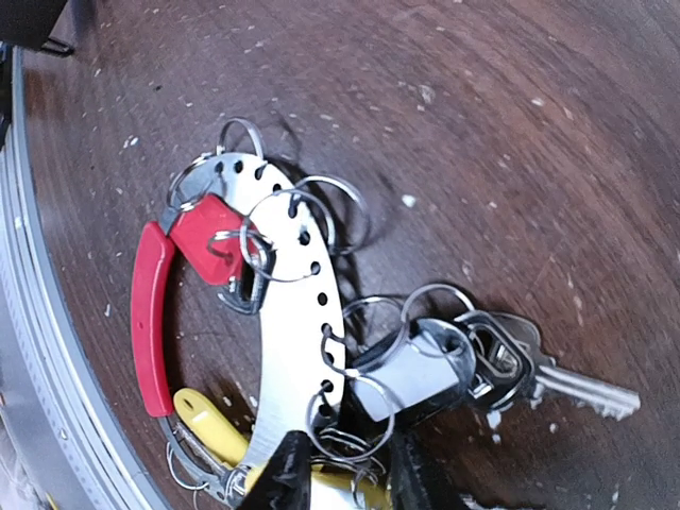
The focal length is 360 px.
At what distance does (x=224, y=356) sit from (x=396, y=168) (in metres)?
0.085

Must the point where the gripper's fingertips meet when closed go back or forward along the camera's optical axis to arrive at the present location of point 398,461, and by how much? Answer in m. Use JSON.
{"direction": "back", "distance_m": 0.019}

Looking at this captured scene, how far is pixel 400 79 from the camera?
0.087 metres

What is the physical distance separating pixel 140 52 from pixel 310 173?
11.7 cm

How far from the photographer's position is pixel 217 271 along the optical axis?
103 mm

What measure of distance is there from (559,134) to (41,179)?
0.959ft

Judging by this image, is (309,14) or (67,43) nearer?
(309,14)

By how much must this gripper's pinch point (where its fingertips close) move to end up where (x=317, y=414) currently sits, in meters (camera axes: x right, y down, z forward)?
(-0.009, -0.009, 0.002)

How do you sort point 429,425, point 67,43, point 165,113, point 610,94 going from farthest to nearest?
point 67,43 > point 165,113 > point 429,425 > point 610,94

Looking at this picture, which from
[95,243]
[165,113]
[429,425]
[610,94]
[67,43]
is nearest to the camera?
[610,94]

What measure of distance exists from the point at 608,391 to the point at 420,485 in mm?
53

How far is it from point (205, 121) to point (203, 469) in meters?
0.134

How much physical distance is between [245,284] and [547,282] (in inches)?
3.17

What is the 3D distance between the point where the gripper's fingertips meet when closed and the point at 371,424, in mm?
9

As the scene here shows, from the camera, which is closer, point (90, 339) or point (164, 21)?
point (164, 21)

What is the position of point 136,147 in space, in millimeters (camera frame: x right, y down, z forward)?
(-90, -45, 134)

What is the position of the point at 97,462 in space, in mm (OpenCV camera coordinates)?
(-182, 154, 190)

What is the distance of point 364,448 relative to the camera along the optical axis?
0.291ft

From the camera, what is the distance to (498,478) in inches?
3.23

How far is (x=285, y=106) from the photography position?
0.102 m

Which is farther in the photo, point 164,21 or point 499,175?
point 164,21

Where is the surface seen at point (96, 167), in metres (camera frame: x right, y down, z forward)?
(-0.127, -0.043, 0.151)

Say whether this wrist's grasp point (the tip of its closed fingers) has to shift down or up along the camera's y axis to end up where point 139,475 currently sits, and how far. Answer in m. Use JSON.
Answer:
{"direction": "down", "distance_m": 0.079}

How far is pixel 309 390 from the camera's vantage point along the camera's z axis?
0.096 meters

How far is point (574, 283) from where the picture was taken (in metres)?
0.073

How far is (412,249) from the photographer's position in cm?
8.9

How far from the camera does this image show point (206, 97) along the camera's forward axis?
0.115 meters
